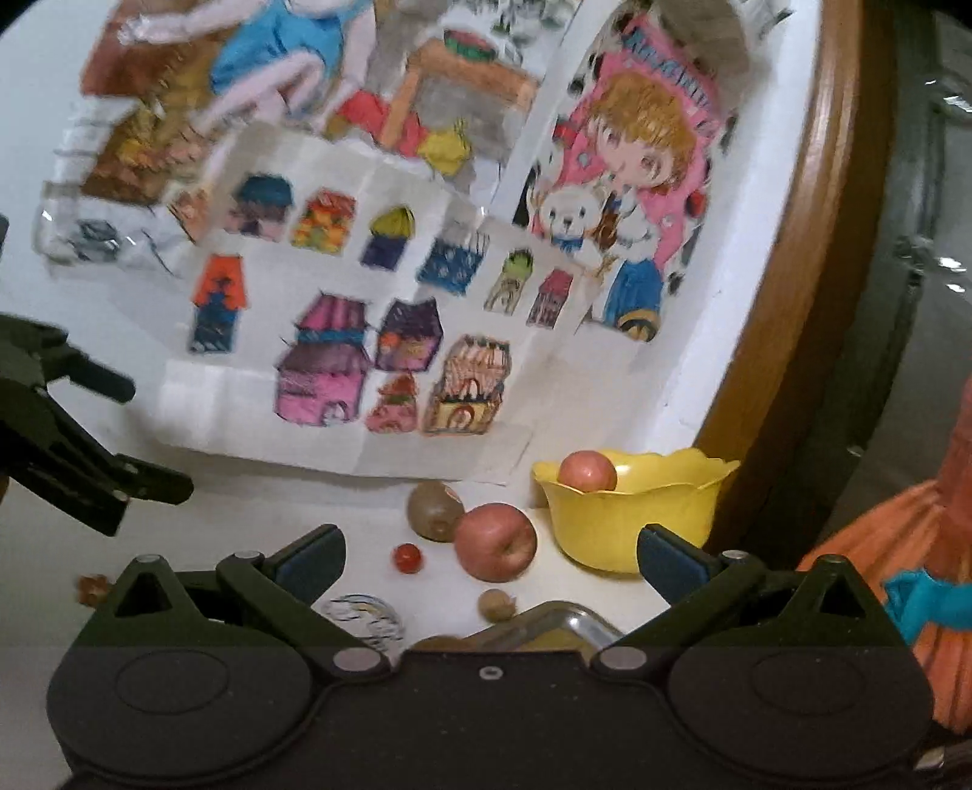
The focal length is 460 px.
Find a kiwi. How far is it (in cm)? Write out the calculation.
Pixel: (433, 511)
Edge pixels: (422, 537), (445, 485)
Apparent size = √((445 - 422)² + (537 - 485)²) = 57 px
Physical size ≈ 5.3 cm
Depth = focal length · physical size / apparent size = 460 · 5.3 / 57 = 42.8 cm
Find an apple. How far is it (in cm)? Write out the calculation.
Pixel: (494, 541)
Edge pixels: (454, 542), (536, 542)
Apparent size = 536 - 454 = 82 px
Physical size ≈ 7.1 cm
Depth = focal length · physical size / apparent size = 460 · 7.1 / 82 = 39.8 cm
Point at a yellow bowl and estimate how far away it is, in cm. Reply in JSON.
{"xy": [673, 492], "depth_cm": 36.4}
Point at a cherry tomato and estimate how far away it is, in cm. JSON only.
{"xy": [406, 558], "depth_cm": 35.5}
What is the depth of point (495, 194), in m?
0.365
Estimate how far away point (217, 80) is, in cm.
21.3
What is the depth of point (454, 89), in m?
0.302
